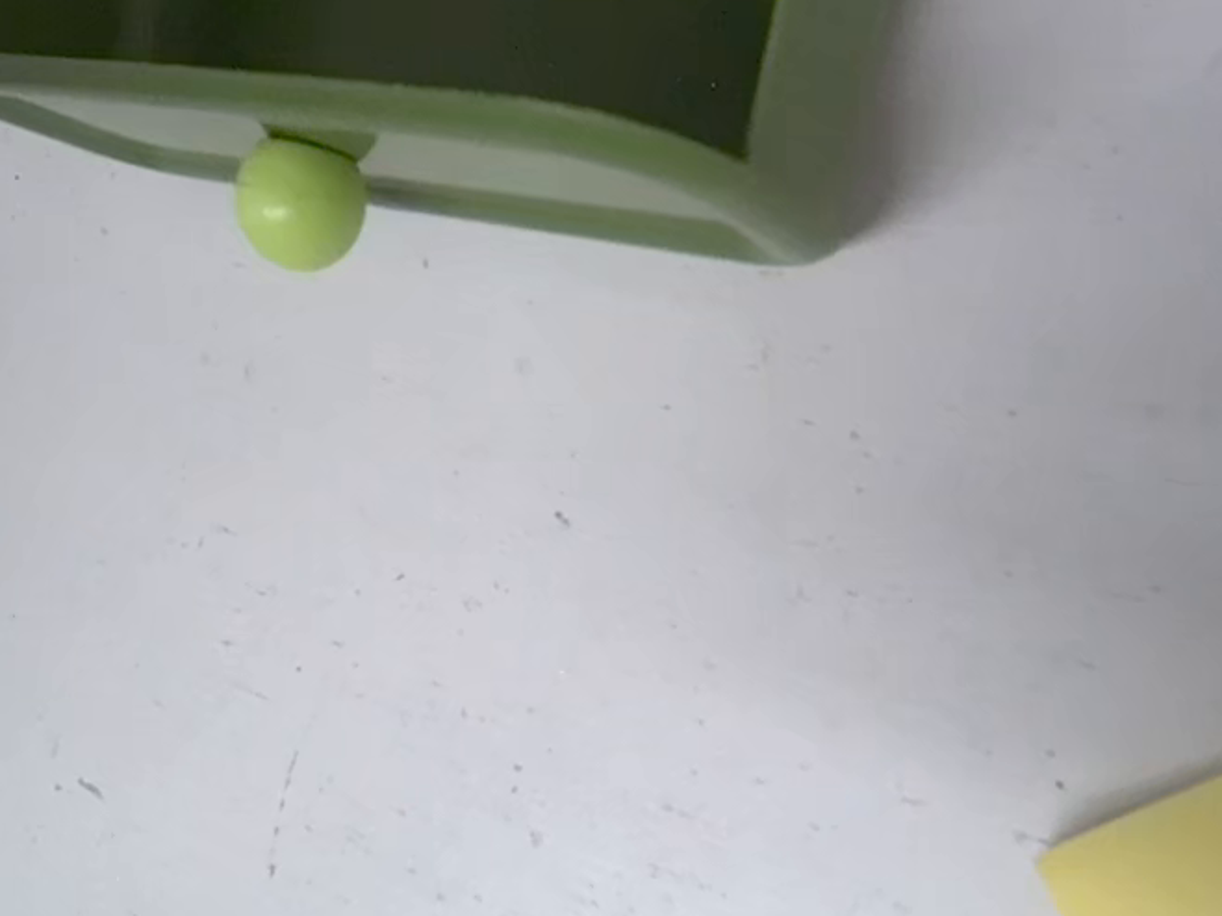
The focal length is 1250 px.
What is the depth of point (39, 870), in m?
0.323
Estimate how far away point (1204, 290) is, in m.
0.176
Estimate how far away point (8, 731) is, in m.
0.334
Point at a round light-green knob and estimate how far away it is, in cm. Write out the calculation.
Location: (297, 190)
Endpoints: (236, 182), (361, 228)
Apparent size = √((361 - 236)² + (228 - 182)²) = 133 px
True size ≈ 2.3 cm
Distance = focal length × true size / apparent size = 1250 × 2.3 / 133 = 21.6 cm
